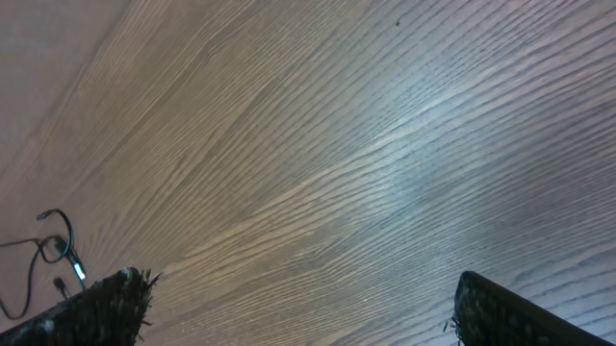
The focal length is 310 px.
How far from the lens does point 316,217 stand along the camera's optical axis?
0.35 m

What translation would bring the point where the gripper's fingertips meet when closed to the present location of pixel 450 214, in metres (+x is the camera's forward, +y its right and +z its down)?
(0.190, 0.134, 0.005)

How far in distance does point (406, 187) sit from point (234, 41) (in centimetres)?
26.9

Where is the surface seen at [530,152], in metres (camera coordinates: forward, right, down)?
(0.255, 0.186, -0.016)

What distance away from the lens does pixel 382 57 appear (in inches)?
11.99

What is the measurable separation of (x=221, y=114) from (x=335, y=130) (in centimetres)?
15.7

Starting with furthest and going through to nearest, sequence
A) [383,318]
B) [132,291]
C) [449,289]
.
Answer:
[383,318]
[449,289]
[132,291]

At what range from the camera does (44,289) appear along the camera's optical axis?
2.073 feet

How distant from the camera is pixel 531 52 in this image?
25.1 cm

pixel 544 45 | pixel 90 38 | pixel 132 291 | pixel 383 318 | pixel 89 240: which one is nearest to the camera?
pixel 132 291

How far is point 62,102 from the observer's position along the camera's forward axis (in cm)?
56.4

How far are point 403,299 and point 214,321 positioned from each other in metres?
0.26

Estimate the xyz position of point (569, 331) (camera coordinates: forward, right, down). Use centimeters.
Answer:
(6.1, 5.2, 3.2)

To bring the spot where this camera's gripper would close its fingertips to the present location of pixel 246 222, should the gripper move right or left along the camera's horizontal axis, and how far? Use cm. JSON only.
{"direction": "left", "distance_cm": 7.3}

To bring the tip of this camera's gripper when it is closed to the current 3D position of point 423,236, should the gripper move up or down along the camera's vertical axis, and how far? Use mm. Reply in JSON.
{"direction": "down", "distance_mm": 27}

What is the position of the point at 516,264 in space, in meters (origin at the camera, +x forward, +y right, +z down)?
(0.264, 0.180, 0.080)

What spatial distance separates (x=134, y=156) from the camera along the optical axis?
0.48 metres

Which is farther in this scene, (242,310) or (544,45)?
(242,310)

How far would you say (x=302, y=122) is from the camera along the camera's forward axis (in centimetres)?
34.8

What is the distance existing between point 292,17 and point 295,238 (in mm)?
250

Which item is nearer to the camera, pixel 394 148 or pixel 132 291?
pixel 132 291

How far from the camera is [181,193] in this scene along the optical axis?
1.444 feet

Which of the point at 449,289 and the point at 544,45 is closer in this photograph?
the point at 544,45

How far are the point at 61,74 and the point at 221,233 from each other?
414 millimetres

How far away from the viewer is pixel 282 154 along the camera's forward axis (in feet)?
1.19

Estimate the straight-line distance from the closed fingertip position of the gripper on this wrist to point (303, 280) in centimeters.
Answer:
27.9

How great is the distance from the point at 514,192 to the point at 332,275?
0.19 m
